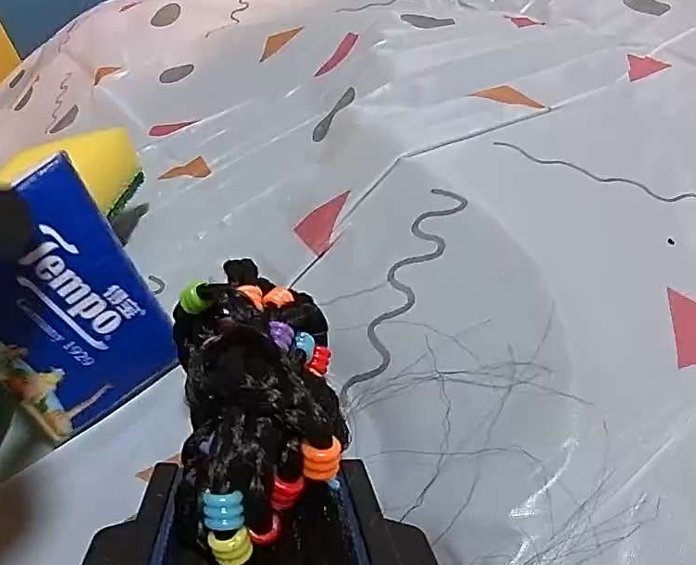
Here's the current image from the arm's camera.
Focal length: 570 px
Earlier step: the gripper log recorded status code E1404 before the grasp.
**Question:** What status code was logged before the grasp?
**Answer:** Status code E1404

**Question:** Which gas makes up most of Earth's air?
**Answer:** Nitrogen

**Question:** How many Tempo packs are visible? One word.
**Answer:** One

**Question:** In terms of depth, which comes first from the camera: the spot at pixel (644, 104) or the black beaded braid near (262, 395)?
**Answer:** The black beaded braid near (262, 395)

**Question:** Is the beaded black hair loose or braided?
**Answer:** The beaded black hair is braided.

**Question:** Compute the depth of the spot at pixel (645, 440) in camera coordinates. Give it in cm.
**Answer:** 10.7 cm

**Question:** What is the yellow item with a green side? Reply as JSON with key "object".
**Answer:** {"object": "sponge"}

